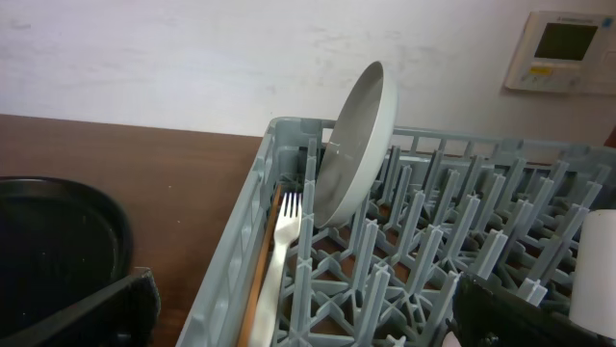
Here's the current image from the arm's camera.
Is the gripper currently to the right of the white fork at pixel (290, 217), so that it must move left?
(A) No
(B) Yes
B
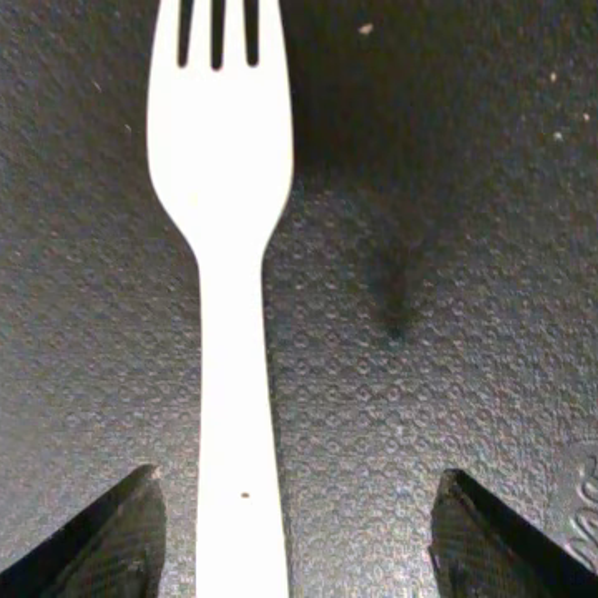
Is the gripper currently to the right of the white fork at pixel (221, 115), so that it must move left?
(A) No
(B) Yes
B
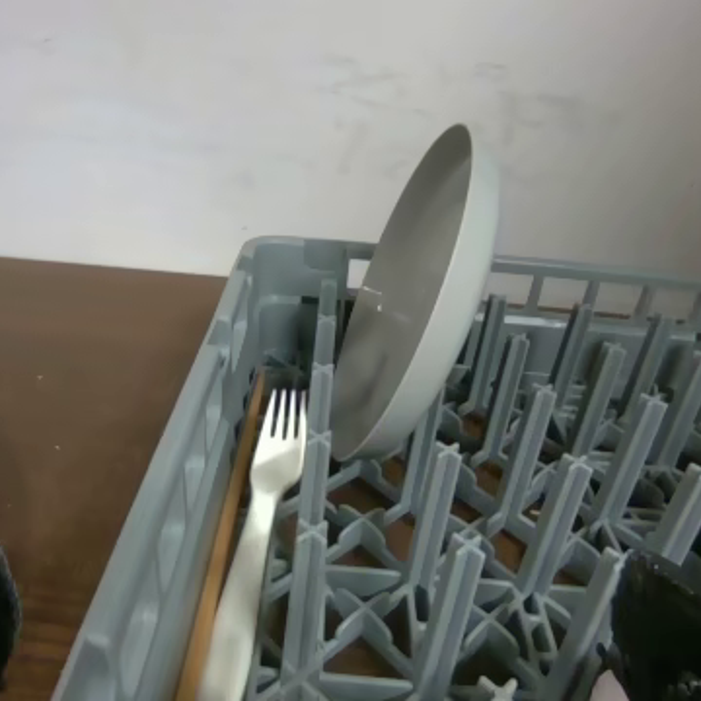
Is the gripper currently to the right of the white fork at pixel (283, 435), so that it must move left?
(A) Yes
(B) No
A
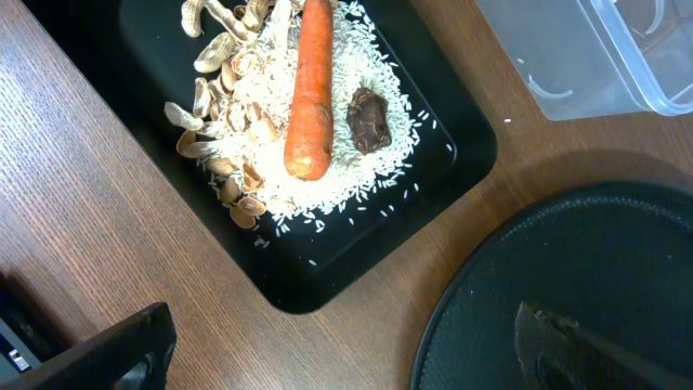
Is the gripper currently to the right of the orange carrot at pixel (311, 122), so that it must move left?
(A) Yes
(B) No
A
